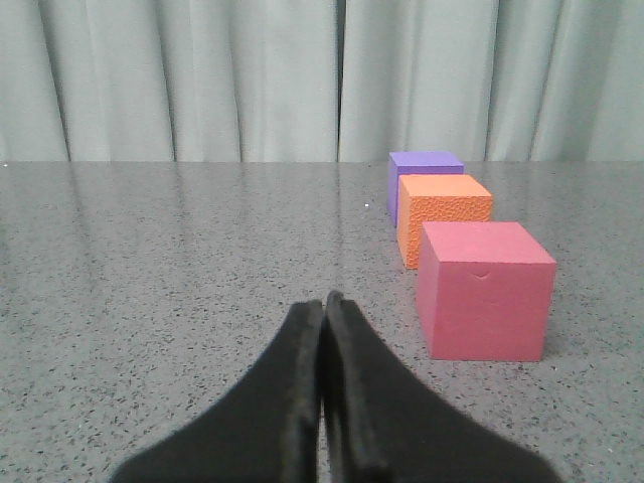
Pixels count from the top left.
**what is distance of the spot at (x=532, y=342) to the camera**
Roughly 266 mm from the viewpoint.

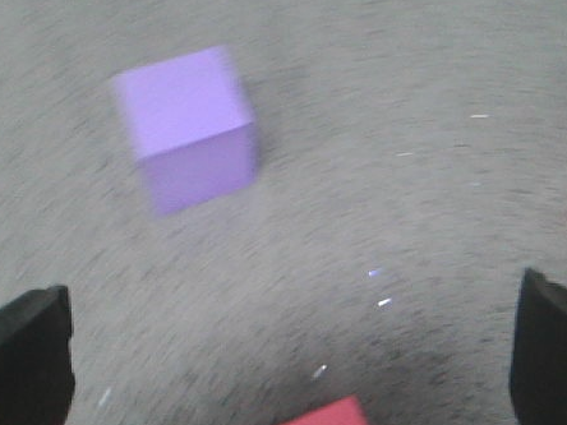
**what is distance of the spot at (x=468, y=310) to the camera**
Roughly 343 mm from the viewpoint.

